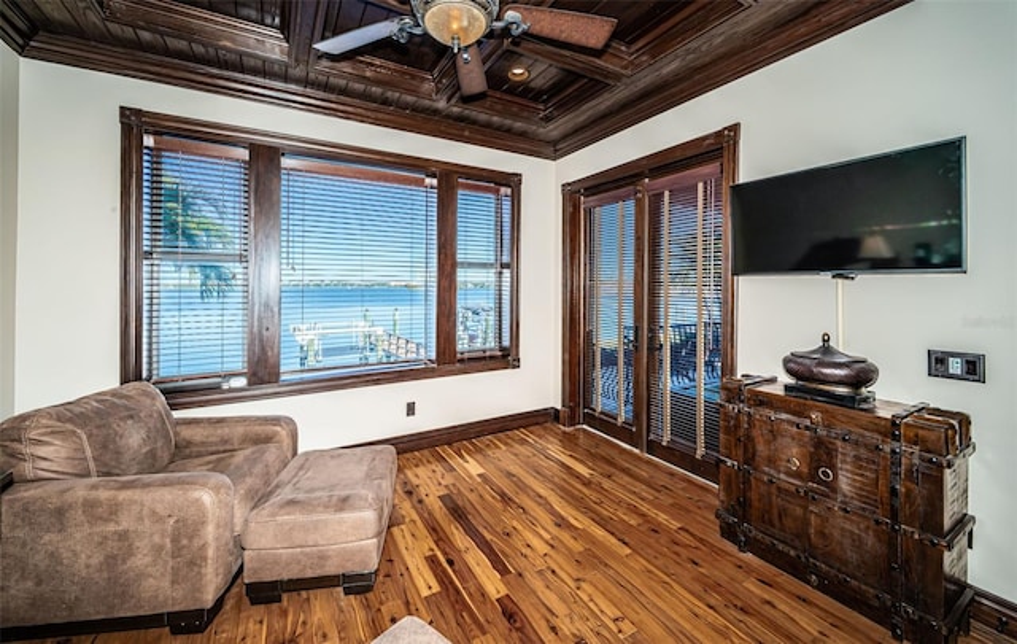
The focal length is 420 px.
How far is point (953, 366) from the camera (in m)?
1.854
